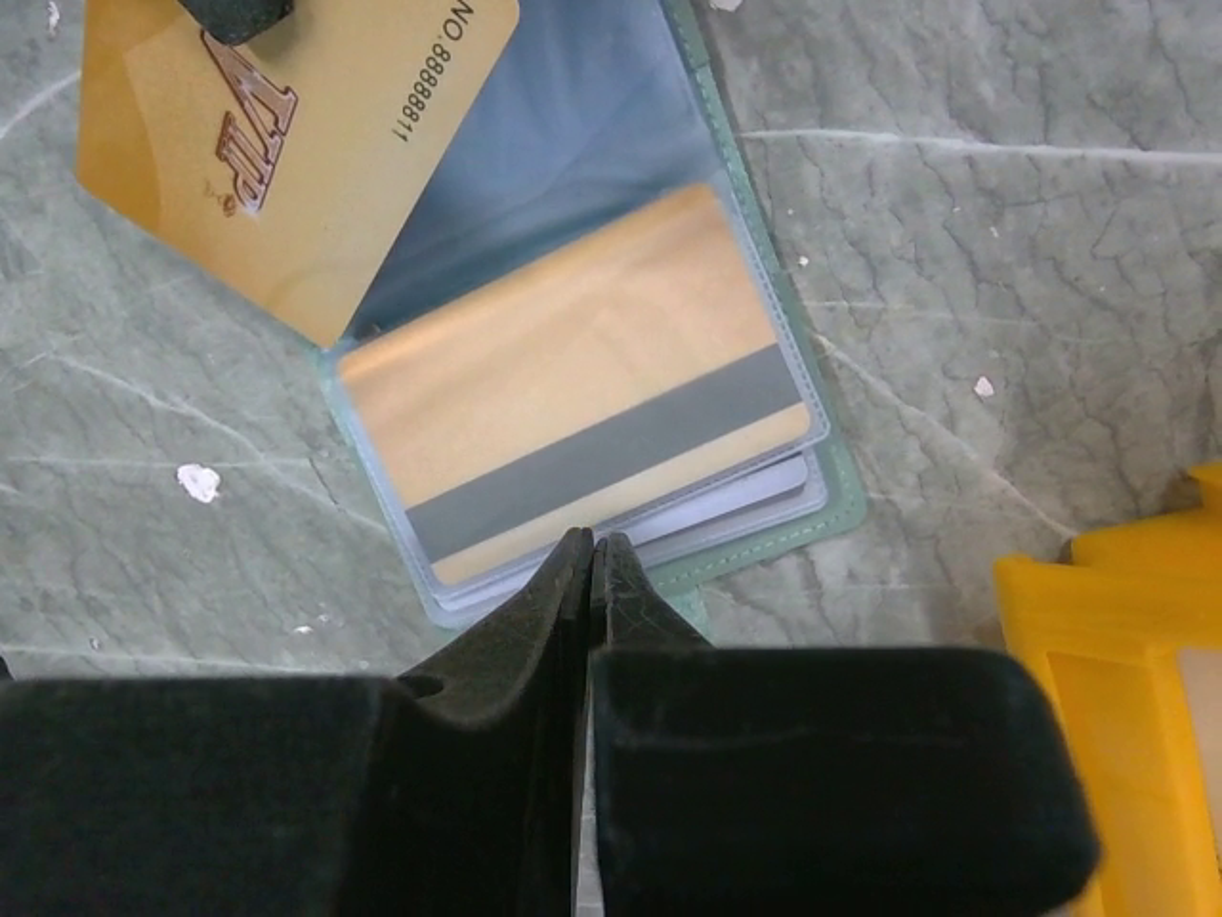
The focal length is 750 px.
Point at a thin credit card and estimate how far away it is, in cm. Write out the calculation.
Location: (608, 377)
Edge pixels: (388, 474), (762, 304)
Apparent size = √((762 - 388)² + (474 - 304)²) = 411 px
Physical size ≈ 8.5 cm
Distance from the camera = focal length · physical size / apparent size = 750 · 8.5 / 411 = 15.5 cm
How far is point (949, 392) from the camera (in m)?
0.16
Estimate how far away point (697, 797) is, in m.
0.03
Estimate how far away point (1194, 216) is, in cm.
15.2
